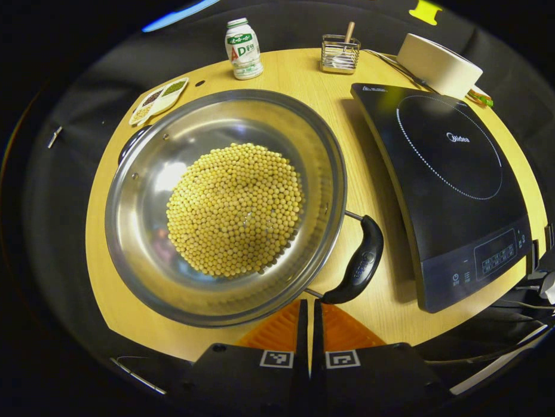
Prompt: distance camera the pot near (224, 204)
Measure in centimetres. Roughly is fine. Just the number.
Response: 22

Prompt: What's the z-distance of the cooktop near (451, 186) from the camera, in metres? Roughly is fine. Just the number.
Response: 0.14

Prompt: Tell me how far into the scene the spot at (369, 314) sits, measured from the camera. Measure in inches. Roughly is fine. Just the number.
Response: 7

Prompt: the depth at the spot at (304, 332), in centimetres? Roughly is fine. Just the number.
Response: 9

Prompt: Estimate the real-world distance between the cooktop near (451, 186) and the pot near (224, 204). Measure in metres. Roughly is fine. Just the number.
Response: 0.26

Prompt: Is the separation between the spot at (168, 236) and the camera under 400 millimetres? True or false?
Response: True.

